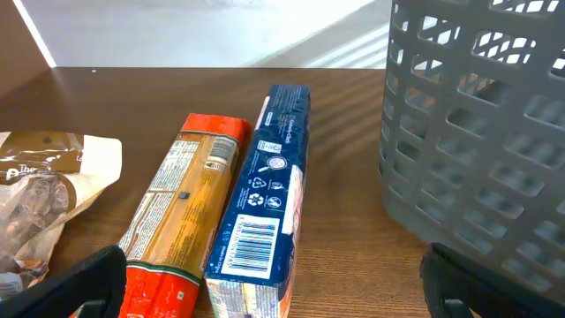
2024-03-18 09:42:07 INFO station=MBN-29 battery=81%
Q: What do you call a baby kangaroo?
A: A baby kangaroo is called a joey.
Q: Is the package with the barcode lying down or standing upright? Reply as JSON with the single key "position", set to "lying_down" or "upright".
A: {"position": "lying_down"}
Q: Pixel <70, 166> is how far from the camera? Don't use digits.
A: Thirty centimetres
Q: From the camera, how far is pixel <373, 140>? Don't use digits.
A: Forty-one centimetres
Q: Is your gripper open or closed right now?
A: My gripper is open.
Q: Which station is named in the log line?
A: The station is MBN-29.
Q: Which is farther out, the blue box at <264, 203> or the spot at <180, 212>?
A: The spot at <180, 212>
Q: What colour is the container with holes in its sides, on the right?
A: The container with holes is grey.
